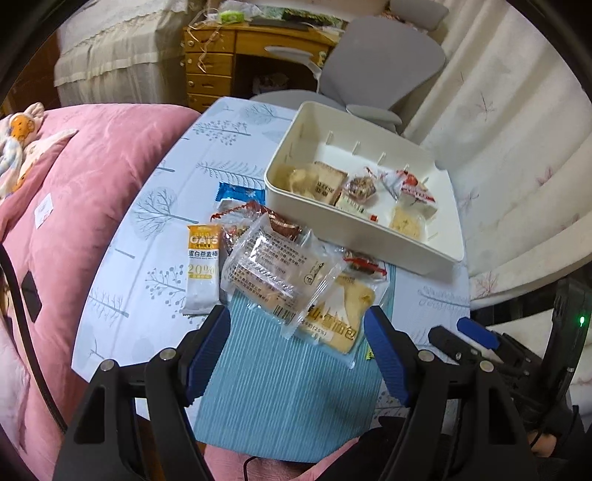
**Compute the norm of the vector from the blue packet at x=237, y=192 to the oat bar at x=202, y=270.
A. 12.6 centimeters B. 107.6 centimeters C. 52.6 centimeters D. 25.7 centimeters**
A

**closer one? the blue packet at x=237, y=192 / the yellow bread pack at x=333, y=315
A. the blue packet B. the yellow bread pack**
B

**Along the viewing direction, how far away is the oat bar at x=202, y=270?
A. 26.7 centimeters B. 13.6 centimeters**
A

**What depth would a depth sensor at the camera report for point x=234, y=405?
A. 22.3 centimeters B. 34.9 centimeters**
A

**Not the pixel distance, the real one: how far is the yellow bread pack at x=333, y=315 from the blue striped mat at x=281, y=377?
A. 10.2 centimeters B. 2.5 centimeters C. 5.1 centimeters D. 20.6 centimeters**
A

